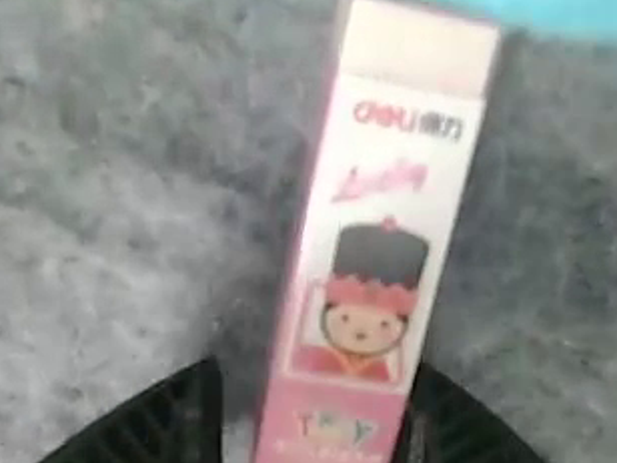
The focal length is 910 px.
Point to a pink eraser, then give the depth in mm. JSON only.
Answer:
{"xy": [367, 313], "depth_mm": 103}

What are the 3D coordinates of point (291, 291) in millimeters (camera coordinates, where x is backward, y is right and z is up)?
(-103, -2, -7)

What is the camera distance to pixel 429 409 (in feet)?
0.368

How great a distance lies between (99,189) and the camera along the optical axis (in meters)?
0.111

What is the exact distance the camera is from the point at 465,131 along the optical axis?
0.096 metres

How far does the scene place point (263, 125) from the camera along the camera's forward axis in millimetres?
109

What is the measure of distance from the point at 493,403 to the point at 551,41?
0.158 ft

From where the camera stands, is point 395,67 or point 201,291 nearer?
point 395,67

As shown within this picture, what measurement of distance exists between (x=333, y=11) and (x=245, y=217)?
27mm

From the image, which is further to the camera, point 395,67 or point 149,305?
point 149,305

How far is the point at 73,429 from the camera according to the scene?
0.123 m

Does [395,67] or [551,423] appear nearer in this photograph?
[395,67]

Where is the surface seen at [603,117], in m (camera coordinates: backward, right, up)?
(-0.110, 0.035, 0.013)

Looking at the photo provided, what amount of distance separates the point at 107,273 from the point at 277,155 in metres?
0.027

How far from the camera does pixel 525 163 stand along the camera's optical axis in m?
0.111

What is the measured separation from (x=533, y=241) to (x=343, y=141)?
1.30 inches

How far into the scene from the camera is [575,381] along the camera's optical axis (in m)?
0.122

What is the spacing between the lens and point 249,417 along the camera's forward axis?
124 mm
